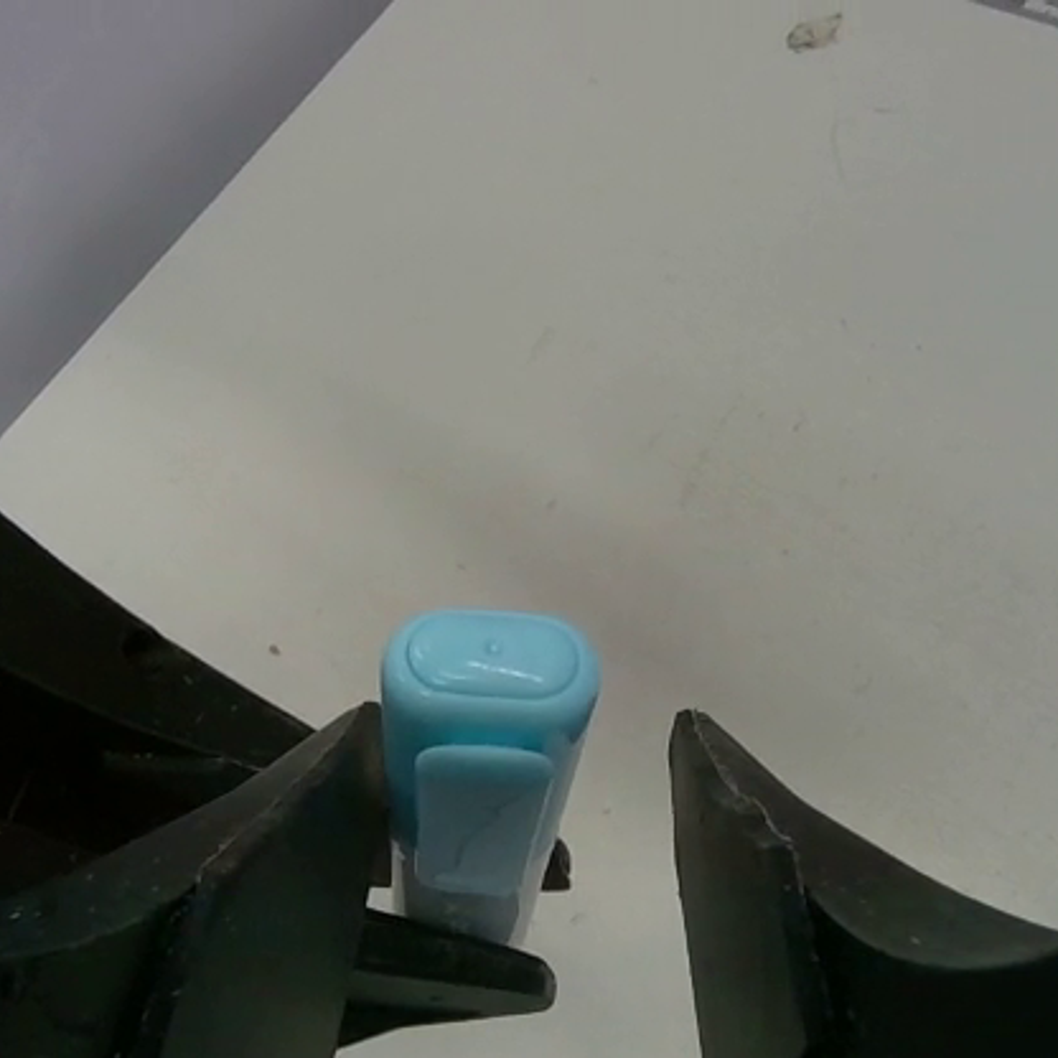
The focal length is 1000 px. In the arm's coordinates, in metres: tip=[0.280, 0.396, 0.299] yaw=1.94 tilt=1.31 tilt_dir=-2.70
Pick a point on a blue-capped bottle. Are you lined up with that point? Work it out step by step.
Blue-capped bottle: pixel (492, 693)
Spot straight below the gripper: (525, 736)
Offset right in the picture ≈ 0.008 m (as if seen from straight overhead; perspective puts the point's pixel left of the landing spot)
Offset up in the picture ≈ -0.007 m (as if seen from straight overhead; perspective puts the point's pixel above the landing spot)
Picture right, in the arm's axes = (cos(yaw), sin(yaw)) = (cos(1.94), sin(1.94)) = (-0.361, 0.933)
Picture up, in the arm's axes = (-sin(yaw), cos(yaw)) = (-0.933, -0.361)
Move = offset right × picture right + offset up × picture up = 0.008 × (-0.361, 0.933) + (-0.007) × (-0.933, -0.361) = (0.004, 0.010) m
Target = tip + move = (0.280, 0.396) + (0.004, 0.010) = (0.284, 0.406) m
Distance to move = √(0.004² + 0.010²) = 0.011 m
Lined up (within 0.02 m)? 0.011 < 0.02, so yes
